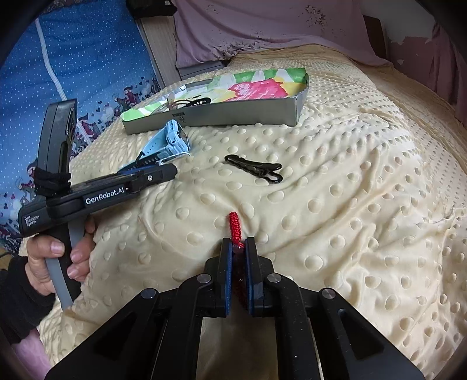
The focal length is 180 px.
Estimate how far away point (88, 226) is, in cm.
13.3
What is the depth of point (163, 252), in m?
0.108
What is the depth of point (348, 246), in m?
0.091
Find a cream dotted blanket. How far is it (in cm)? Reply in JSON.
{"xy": [350, 181], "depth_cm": 12.0}
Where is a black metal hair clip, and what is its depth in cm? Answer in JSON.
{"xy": [254, 169], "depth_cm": 14.1}
